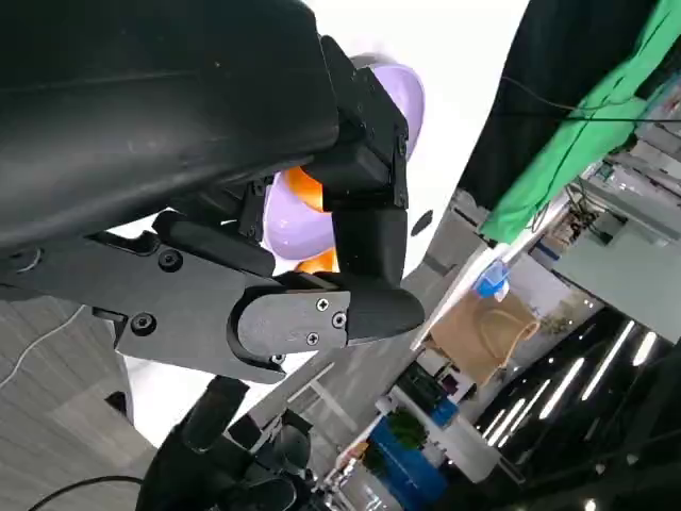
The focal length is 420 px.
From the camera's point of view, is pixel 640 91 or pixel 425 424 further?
pixel 425 424

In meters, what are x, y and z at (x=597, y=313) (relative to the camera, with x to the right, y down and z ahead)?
(3.557, 0.801, 5.887)

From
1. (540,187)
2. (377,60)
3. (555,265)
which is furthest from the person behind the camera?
(555,265)

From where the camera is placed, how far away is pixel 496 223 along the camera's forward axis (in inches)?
35.74

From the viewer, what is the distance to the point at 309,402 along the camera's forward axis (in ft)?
13.560

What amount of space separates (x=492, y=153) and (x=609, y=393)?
5.193 metres

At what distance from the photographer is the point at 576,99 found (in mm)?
686

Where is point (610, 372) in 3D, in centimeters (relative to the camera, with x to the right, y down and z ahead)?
(323.4, 141.4, 508.3)

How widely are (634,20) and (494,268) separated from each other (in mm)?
810

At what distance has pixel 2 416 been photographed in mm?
1410

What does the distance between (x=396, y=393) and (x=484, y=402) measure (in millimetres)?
1364

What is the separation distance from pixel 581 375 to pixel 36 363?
5.908 metres

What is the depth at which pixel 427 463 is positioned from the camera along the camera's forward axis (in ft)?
20.501

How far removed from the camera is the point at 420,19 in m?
0.346

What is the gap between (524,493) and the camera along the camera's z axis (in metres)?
5.061

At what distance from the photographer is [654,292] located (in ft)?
3.735

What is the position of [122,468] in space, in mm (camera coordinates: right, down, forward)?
(-1276, 1215, 2368)

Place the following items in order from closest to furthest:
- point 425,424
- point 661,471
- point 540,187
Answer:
point 540,187, point 661,471, point 425,424

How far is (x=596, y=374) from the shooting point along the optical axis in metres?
5.156

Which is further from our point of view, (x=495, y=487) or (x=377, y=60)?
(x=495, y=487)

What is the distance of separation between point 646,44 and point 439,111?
14.25 inches

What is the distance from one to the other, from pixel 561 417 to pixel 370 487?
2770mm

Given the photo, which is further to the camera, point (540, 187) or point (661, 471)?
point (661, 471)
